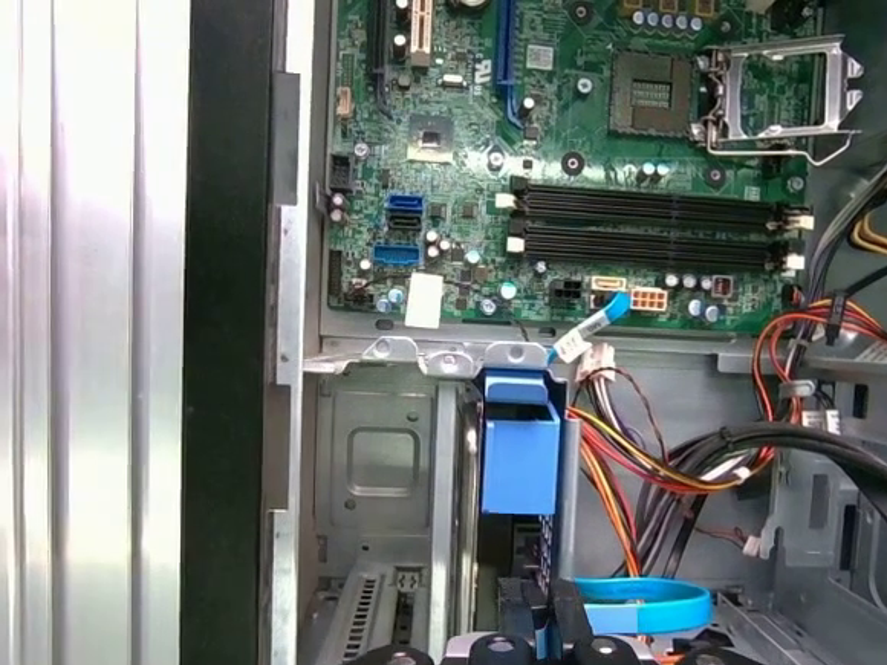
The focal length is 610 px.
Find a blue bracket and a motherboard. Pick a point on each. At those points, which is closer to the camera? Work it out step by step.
Blue bracket: at (522, 444), depth ≈ 16.9 cm
Motherboard: at (522, 159), depth ≈ 30.3 cm
Comparison: 16.9 < 30.3
Closer to the camera: blue bracket
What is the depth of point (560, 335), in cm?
31.4
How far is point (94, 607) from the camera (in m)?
0.15
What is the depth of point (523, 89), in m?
0.30
